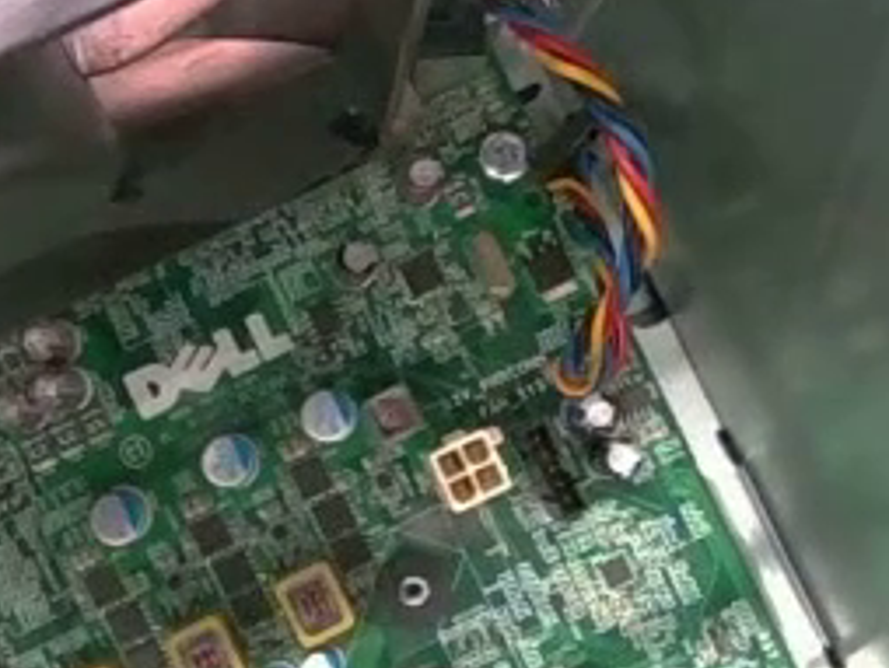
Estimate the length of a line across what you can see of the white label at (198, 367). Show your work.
Physical span ≈ 2.4 cm
Edge pixels: (134, 398), (273, 333)
Span in the image = √((273 − 134)² + (398 − 333)²) = 153 px
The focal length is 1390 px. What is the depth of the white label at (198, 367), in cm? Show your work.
Depth = focal length × physical span ÷ span in the image = 1390 × 2.4 ÷ 153 = 21.8 cm
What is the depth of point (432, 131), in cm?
22.2
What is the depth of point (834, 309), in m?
0.165
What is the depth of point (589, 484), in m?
0.221
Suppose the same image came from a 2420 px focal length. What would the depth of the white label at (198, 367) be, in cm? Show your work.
Depth = focal length × physical span ÷ span in the image = 2420 × 2.4 ÷ 153 = 38.0 cm
